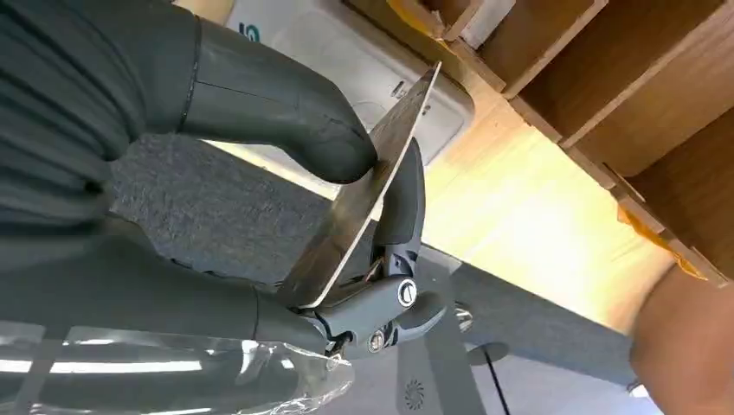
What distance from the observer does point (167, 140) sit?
915 mm

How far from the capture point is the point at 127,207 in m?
1.04
